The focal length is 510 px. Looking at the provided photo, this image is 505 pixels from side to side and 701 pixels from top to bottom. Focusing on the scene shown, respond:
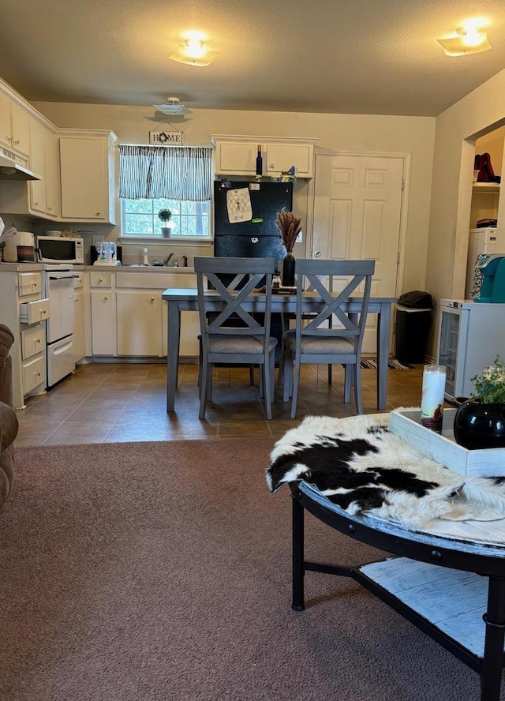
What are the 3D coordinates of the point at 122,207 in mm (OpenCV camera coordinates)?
(-1342, -1481, 5250)

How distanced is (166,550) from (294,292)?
2.14m

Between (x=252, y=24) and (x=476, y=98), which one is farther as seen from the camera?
(x=476, y=98)

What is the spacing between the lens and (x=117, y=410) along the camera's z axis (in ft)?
10.7

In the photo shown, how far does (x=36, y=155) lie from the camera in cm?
430

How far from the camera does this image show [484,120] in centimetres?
423

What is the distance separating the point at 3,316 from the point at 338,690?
112 inches

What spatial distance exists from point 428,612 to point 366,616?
225 mm

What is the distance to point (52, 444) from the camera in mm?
2635

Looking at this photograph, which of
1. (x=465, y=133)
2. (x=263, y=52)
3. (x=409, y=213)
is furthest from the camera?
(x=409, y=213)

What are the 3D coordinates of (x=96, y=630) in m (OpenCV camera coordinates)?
(-0.40, 0.72, 1.30)

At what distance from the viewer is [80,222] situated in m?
4.92

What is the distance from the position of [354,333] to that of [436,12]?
6.58ft

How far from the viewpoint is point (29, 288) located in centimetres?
335

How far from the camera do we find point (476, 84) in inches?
168

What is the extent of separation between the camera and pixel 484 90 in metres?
4.21

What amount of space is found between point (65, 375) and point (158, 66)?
2572 mm

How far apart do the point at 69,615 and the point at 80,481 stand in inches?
35.5

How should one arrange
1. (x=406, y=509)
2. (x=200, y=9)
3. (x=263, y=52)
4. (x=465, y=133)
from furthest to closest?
1. (x=465, y=133)
2. (x=263, y=52)
3. (x=200, y=9)
4. (x=406, y=509)

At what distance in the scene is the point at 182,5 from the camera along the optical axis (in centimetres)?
307

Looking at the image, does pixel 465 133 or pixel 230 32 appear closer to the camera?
pixel 230 32

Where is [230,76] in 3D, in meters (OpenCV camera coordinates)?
(-0.18, -2.26, 4.20)

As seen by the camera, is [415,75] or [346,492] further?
[415,75]
